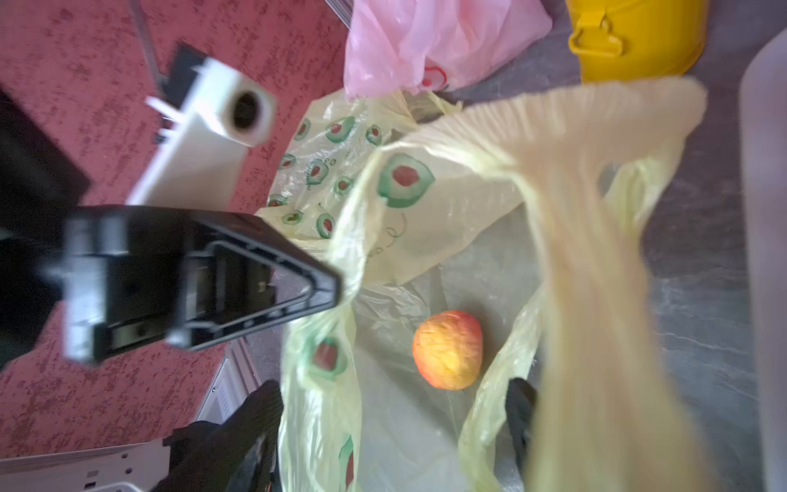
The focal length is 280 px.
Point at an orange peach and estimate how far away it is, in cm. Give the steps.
Position in the image: (449, 339)
Edges: (412, 348), (482, 351)
Span in pixels = √((482 - 412)² + (351 - 348)²) = 70 px
Physical span ≈ 6.5 cm
Distance from the camera = focal length × physical span / span in pixels = 280 × 6.5 / 70 = 26.0 cm
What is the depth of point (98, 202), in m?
0.462
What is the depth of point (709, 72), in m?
0.238
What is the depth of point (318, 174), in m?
0.564
